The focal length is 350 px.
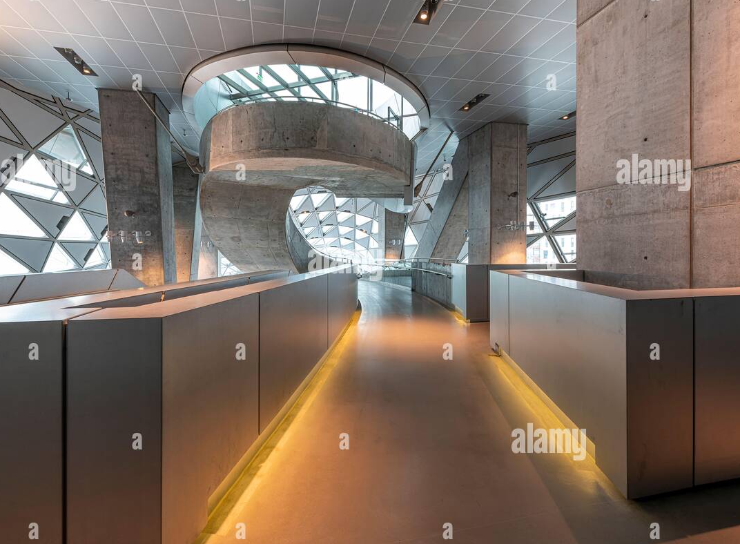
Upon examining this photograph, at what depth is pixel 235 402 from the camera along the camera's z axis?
8.78ft

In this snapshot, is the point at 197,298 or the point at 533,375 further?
the point at 533,375

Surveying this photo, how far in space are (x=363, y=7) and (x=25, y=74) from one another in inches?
436

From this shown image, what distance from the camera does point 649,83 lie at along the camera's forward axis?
17.6 ft

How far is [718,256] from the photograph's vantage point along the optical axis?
4.59 m

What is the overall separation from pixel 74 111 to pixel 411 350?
55.9ft

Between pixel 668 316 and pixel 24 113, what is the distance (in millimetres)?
19334

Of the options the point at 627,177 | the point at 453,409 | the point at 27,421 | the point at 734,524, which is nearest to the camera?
the point at 27,421

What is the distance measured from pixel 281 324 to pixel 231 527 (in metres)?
2.05

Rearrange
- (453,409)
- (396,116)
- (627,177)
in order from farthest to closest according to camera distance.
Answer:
(396,116) → (627,177) → (453,409)

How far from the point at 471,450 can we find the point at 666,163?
15.4 feet

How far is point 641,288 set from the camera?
5.39 m

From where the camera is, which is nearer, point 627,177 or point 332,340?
point 627,177

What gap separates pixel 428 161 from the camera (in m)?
22.1

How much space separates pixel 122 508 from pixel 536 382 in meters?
4.46

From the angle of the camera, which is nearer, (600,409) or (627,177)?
(600,409)

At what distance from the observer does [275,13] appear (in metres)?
8.65

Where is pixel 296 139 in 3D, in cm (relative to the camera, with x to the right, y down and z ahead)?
(-222, -384, 1043)

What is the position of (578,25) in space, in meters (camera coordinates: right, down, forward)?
(3.53, -4.18, 6.59)

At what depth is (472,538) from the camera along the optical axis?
220cm

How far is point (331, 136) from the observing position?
10.7m

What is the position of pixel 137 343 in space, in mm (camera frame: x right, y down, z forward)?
(-1243, 384, 1752)

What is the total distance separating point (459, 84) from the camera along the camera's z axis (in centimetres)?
1252
